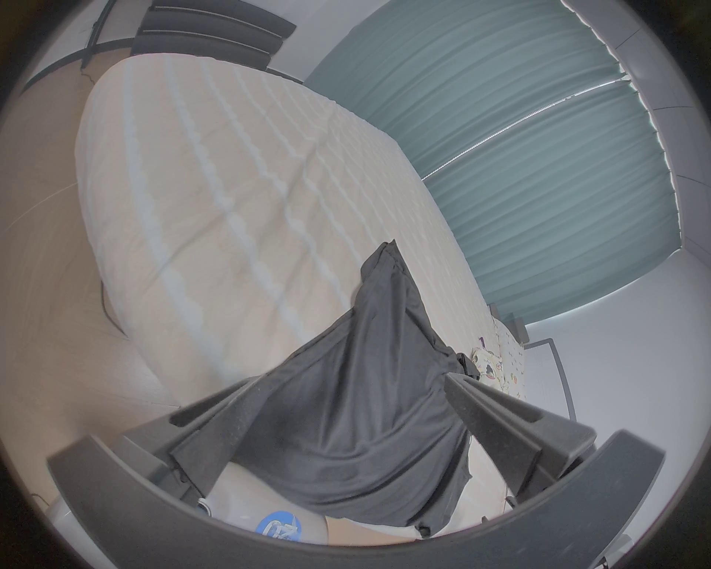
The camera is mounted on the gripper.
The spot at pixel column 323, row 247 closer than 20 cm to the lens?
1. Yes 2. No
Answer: 2. No
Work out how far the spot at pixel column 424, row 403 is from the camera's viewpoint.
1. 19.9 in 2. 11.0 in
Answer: 2. 11.0 in
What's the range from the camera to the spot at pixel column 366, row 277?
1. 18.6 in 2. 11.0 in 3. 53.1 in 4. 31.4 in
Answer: 2. 11.0 in
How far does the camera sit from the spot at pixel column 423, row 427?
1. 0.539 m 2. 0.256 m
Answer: 2. 0.256 m
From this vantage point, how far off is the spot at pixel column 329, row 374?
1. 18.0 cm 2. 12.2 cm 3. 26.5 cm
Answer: 1. 18.0 cm
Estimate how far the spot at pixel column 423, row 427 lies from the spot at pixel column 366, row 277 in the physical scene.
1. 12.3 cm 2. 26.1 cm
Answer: 2. 26.1 cm
